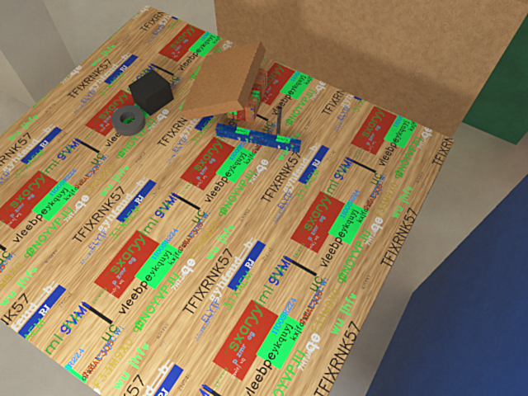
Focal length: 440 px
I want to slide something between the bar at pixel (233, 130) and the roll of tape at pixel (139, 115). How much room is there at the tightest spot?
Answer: 0.157 m.
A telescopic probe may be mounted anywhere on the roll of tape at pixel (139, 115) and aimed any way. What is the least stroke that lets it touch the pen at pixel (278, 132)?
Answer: 0.282 m.
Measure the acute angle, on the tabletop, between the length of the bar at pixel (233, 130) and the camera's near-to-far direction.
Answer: 76 deg.
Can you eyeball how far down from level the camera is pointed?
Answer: 61 deg.
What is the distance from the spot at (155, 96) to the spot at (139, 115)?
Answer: 0.055 m.
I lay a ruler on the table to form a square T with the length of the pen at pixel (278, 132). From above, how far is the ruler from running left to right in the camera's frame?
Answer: 4 deg.
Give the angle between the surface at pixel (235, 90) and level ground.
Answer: 29 deg.
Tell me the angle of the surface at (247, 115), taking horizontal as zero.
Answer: 90 deg.
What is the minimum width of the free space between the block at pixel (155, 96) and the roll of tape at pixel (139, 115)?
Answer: 0.010 m.
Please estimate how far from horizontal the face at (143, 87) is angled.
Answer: 0 deg.
